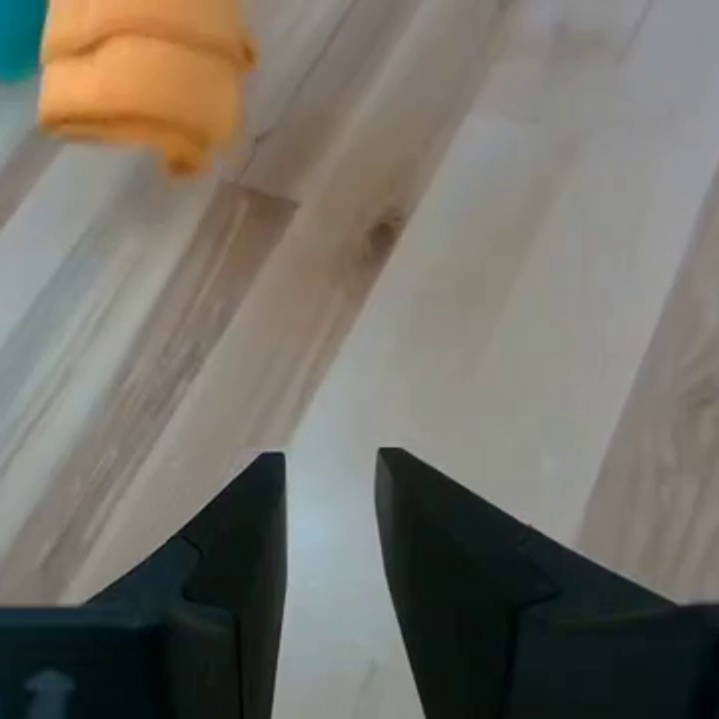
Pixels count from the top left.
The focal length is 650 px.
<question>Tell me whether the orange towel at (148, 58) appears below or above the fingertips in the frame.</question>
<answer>In the frame, the orange towel at (148, 58) is above the fingertips.</answer>
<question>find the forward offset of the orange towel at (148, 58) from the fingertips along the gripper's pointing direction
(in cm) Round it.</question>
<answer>About 13 centimetres along the axis.</answer>
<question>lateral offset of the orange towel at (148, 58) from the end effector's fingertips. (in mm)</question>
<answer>That's 49 millimetres left.</answer>
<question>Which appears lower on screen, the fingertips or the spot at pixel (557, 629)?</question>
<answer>In the frame, the spot at pixel (557, 629) appears lower than the fingertips.</answer>
